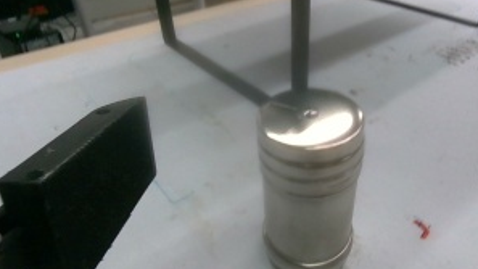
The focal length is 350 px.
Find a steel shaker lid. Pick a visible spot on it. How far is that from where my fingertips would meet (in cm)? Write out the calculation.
Where the fingertips would meet: pixel (311, 121), depth ≈ 11.4 cm
Steel shaker lid: pixel (311, 118), depth ≈ 12.9 cm
Forward = object depth − fingertip depth = 12.9 − 11.4 = 1.5 cm
Right of the fingertips ≈ 0.1 cm
Down from the fingertips ≈ 0.0 cm
Straight-line distance = √(forward² + right² + down²) = √(1.5² + 0.1² + 0.0²) = 1.5 cm
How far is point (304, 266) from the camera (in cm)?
15.1
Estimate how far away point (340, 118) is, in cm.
12.9
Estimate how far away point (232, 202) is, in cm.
19.9
